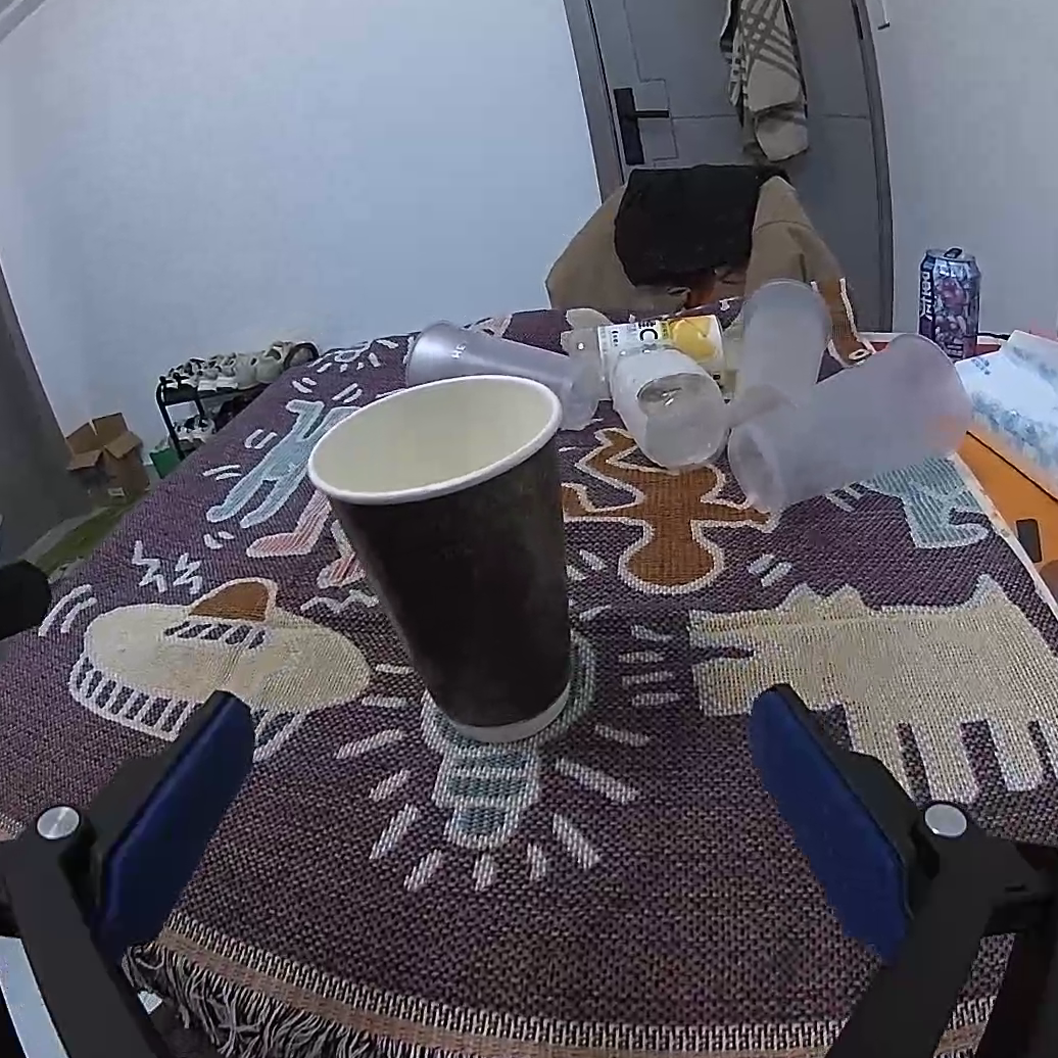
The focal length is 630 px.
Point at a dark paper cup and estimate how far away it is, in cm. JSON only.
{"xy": [455, 550], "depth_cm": 19.1}
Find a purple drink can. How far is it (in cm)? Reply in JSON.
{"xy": [949, 279], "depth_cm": 44.6}
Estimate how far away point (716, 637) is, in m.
0.280
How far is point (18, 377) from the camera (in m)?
2.163
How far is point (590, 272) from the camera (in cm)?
115.3
